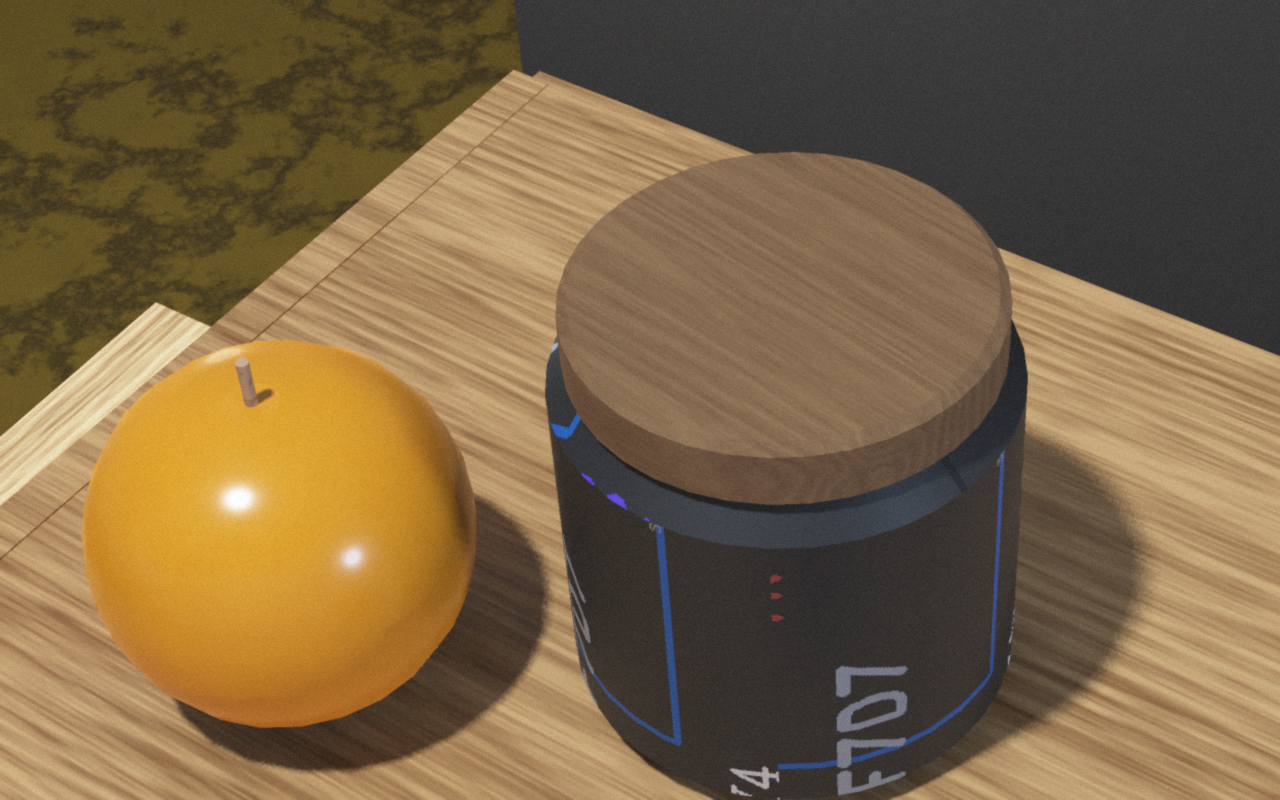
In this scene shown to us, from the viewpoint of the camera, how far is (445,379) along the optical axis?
56.3 centimetres

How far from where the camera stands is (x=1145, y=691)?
0.49 metres

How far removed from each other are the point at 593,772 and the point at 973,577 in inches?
3.42

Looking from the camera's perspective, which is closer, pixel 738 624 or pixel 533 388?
pixel 738 624

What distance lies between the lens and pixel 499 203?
23.88 inches

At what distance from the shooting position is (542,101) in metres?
0.64

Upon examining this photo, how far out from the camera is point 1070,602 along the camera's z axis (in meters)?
0.50

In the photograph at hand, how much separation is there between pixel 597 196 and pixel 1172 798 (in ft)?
0.71

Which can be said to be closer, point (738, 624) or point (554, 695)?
point (738, 624)

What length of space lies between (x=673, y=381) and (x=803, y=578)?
4.0 cm

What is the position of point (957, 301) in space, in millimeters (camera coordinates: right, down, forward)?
(54, -17, 430)

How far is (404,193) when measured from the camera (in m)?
0.61

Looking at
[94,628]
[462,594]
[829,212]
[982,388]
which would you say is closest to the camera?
[982,388]

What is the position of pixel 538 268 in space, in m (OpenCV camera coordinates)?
(-0.024, -0.031, 0.588)

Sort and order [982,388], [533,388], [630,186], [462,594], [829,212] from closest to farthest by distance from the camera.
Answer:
[982,388] < [829,212] < [462,594] < [533,388] < [630,186]

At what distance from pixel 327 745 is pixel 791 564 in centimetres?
11.7

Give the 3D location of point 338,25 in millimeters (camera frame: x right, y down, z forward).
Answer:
(-323, -401, 2689)

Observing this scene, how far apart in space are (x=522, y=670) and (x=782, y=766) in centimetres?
6.6

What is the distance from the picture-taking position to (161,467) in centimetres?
45.5

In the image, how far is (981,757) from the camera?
0.48 meters

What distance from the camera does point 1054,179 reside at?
141.0 centimetres

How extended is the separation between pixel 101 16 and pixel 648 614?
7.889 ft
